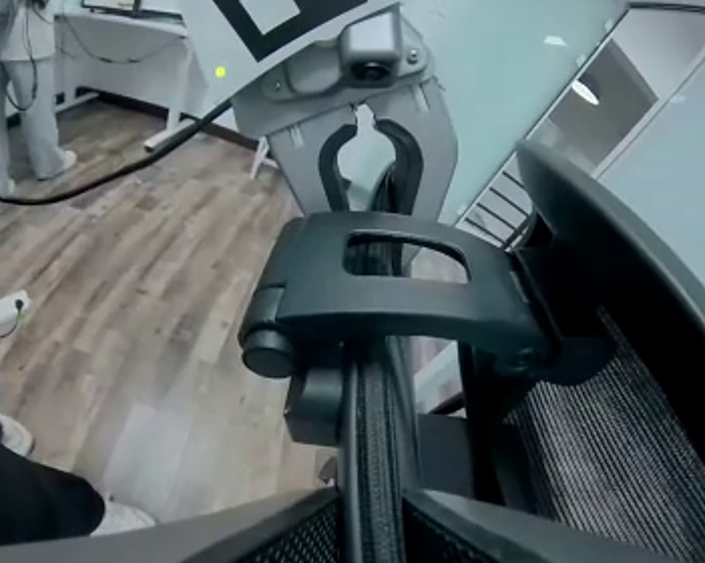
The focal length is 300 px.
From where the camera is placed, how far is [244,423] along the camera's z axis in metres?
1.049

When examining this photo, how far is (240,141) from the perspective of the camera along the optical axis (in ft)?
8.471

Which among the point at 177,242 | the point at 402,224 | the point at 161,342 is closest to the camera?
the point at 402,224

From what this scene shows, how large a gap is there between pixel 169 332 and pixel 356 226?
1.309m

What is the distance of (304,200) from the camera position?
18.0 centimetres

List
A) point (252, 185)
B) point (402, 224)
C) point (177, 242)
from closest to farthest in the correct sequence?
point (402, 224), point (177, 242), point (252, 185)

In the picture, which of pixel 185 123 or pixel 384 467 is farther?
pixel 185 123

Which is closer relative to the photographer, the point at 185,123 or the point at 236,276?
the point at 236,276

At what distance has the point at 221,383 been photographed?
44.34 inches

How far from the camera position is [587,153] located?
7.977 ft

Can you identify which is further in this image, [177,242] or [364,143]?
[364,143]

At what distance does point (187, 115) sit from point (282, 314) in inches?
116.06

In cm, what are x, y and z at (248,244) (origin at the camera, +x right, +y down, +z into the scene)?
(-60.0, -22.4, 175.8)

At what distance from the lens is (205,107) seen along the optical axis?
7.614 feet

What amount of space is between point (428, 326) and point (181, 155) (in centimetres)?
257.8

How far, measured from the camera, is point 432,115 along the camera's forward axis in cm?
15.9

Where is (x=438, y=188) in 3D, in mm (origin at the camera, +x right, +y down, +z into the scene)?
(50, -56, 176)

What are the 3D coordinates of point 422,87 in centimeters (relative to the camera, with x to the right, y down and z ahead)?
(3.5, -10.5, 15.4)

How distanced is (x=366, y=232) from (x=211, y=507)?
1105 mm

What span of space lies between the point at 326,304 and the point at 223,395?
3.872ft

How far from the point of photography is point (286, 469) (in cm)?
98.5

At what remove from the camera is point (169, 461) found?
0.838 meters

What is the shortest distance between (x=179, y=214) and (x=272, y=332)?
1901 mm
